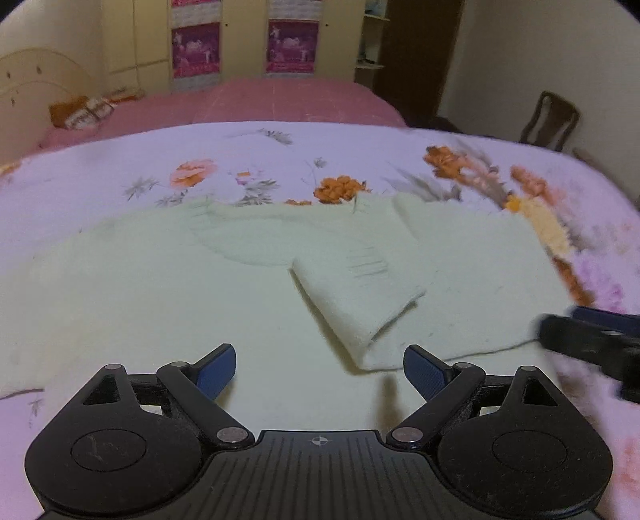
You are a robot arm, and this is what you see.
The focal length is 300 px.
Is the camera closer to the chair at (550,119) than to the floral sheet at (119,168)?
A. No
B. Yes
A.
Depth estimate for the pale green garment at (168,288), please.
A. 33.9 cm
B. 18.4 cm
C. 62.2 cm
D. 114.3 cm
B.
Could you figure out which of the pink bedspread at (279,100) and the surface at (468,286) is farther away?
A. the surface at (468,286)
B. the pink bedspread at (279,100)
B.
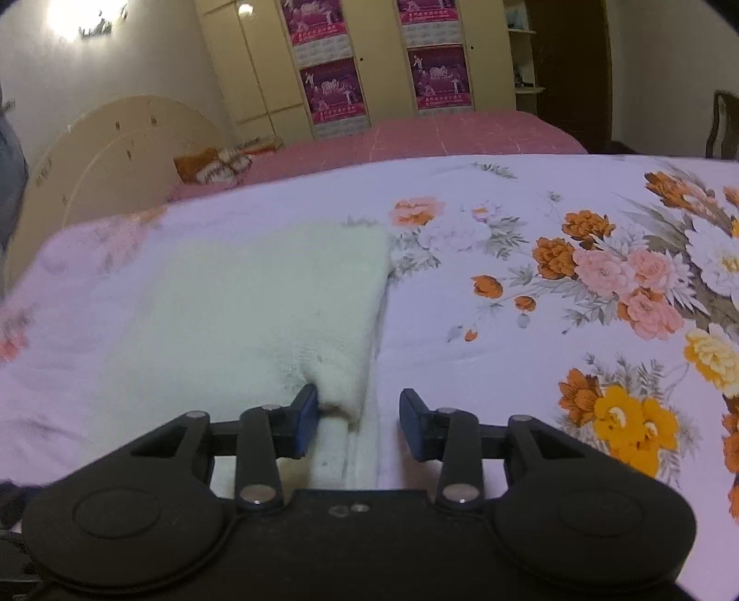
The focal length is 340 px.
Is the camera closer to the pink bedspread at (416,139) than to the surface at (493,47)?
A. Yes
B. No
A.
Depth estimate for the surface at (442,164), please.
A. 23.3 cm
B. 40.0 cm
B.
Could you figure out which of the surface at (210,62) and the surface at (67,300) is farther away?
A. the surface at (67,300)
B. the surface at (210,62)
B.
